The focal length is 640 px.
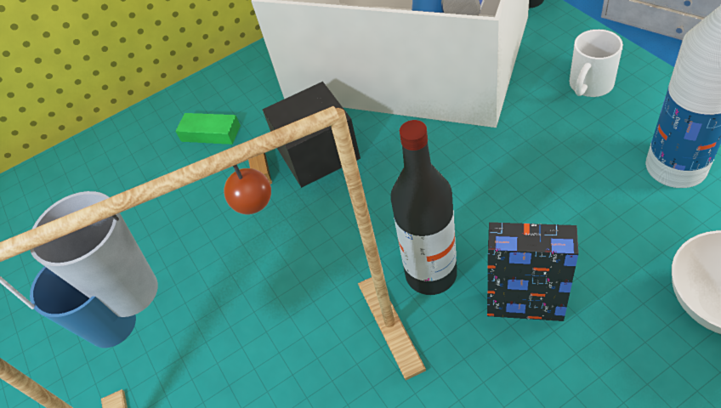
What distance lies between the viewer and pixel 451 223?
2.631ft

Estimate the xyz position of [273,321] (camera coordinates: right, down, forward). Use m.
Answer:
(-0.126, 0.170, 0.920)

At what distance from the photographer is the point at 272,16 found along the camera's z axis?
1044 millimetres

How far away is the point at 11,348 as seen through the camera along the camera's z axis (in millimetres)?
961

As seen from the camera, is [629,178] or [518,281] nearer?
[518,281]

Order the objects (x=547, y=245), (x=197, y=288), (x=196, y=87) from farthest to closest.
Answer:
1. (x=196, y=87)
2. (x=197, y=288)
3. (x=547, y=245)

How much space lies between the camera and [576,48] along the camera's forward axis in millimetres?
1046

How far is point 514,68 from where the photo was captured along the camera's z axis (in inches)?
45.67

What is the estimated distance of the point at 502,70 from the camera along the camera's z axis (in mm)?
1038

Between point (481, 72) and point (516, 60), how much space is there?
0.211m

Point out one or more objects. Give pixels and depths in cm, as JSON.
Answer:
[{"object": "mug", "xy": [595, 70], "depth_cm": 104.3}, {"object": "cup", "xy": [103, 267], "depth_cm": 54.6}, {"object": "box", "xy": [530, 269], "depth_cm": 76.1}, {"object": "block", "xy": [208, 128], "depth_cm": 114.4}]

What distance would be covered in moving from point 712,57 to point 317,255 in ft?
1.946

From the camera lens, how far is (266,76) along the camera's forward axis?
1254mm

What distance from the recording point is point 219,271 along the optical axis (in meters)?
0.987

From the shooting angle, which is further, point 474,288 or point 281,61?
point 281,61

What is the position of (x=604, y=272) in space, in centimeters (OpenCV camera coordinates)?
(34.1, 9.5, 88.7)

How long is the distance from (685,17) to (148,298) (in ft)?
7.777

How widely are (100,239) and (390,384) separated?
16.52 inches
